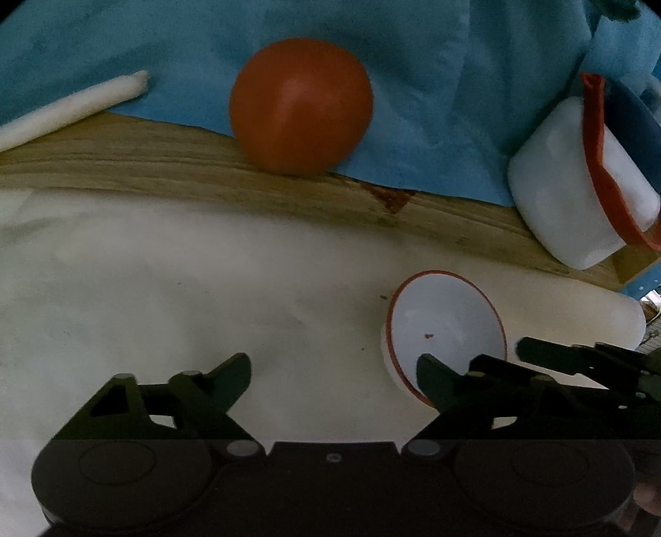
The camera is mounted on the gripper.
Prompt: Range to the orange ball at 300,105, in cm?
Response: Measured from the camera, the orange ball at 300,105 is 11.4 centimetres away.

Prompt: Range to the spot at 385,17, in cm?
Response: Measured from the camera, the spot at 385,17 is 11.2 centimetres away.

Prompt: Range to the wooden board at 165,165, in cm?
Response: Measured from the camera, the wooden board at 165,165 is 13.6 centimetres away.

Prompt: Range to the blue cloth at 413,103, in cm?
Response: Measured from the camera, the blue cloth at 413,103 is 16.8 centimetres away.

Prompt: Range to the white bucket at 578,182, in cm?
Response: Measured from the camera, the white bucket at 578,182 is 13.6 centimetres away.

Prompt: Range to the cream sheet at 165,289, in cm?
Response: Measured from the camera, the cream sheet at 165,289 is 16.6 centimetres away.

